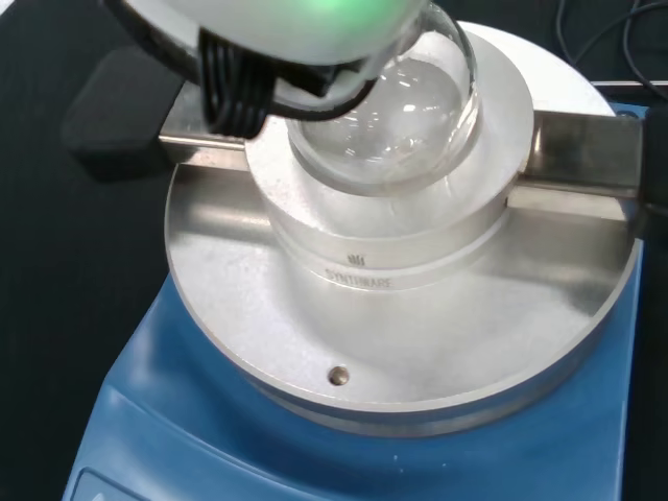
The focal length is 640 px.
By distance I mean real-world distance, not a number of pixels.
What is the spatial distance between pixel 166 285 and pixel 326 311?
7.9 centimetres

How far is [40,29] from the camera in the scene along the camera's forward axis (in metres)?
0.38

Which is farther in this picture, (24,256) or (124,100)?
(24,256)

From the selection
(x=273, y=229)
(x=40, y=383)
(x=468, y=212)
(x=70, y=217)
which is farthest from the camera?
(x=70, y=217)

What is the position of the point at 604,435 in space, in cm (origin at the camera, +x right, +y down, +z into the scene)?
(7.6, 5.3, 18.3)

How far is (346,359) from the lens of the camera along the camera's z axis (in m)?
0.17

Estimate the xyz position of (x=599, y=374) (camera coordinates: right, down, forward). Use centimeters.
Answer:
(7.9, 3.7, 19.2)

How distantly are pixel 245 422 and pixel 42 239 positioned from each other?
0.16 metres

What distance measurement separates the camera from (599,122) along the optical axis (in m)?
0.17

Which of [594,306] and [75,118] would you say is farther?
[75,118]

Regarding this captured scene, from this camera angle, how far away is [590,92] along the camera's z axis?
0.20 metres

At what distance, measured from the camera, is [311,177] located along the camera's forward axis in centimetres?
16.9

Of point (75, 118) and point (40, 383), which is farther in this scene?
point (40, 383)

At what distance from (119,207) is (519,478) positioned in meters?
0.21

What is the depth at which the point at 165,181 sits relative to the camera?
12.25 inches

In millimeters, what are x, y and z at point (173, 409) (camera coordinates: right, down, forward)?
(-52, 50, 204)

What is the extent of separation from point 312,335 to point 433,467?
2.10 inches

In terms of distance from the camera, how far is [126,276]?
282 mm

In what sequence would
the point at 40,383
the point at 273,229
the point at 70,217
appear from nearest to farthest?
the point at 273,229 < the point at 40,383 < the point at 70,217

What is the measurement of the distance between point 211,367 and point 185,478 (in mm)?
35

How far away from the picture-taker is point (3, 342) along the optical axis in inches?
10.72

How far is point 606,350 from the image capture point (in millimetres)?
196

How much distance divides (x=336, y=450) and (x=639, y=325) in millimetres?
124
